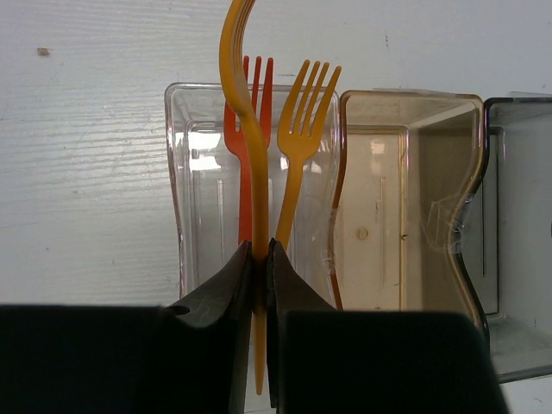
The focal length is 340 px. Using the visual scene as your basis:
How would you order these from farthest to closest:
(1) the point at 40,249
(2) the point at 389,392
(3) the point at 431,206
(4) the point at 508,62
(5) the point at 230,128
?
(4) the point at 508,62 → (3) the point at 431,206 → (1) the point at 40,249 → (5) the point at 230,128 → (2) the point at 389,392

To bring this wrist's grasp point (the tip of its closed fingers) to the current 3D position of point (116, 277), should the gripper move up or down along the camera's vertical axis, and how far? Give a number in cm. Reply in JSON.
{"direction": "down", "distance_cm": 2.4}

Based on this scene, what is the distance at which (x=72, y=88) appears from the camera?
19.7 cm

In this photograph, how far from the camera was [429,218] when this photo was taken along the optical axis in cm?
23.0

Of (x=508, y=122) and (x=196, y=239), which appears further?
(x=508, y=122)

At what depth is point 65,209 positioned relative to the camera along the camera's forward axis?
20.0 centimetres

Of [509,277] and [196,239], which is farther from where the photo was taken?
[509,277]

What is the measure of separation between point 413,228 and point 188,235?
15.7 centimetres

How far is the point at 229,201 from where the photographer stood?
218 mm

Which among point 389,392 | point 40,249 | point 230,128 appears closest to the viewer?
point 389,392

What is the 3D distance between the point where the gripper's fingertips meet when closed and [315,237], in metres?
0.086

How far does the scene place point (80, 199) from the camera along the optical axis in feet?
0.662

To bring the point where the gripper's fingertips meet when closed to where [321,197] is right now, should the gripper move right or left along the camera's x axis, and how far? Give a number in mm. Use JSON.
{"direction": "right", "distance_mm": 36}

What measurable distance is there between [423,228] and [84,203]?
0.223 metres

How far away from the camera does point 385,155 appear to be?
237 millimetres

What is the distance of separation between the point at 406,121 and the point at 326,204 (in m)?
0.079

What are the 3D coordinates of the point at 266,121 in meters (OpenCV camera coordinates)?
(-0.005, -0.041, 0.151)

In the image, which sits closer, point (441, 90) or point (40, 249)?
point (40, 249)

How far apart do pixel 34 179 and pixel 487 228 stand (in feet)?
1.019

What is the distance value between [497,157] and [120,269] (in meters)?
0.279

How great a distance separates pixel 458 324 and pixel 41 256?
0.230 m

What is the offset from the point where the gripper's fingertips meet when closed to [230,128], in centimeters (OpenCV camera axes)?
(-1.5, -5.6, 1.0)

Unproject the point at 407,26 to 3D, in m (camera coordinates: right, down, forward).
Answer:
(0.092, -0.130, 0.235)

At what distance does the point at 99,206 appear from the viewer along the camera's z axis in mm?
204

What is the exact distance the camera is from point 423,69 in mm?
239

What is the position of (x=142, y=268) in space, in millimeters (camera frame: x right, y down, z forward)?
(-84, 35, 211)

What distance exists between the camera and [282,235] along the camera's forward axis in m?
0.182
